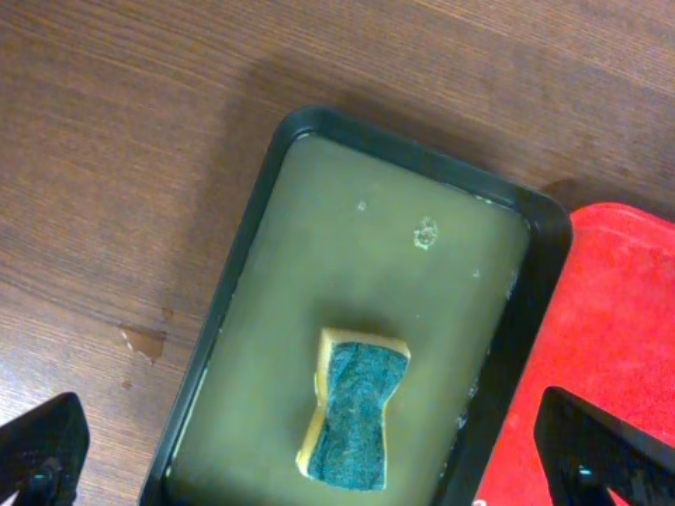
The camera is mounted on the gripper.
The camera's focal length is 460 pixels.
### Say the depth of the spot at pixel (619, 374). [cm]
32.6 cm.

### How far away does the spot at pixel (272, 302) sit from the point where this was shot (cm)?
29.8 cm.

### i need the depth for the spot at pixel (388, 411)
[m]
0.307 m.

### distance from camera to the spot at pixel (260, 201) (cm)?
28.9 cm.

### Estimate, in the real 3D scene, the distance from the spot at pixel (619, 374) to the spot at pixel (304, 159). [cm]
26.5 cm.

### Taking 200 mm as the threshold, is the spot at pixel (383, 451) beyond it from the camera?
Yes.

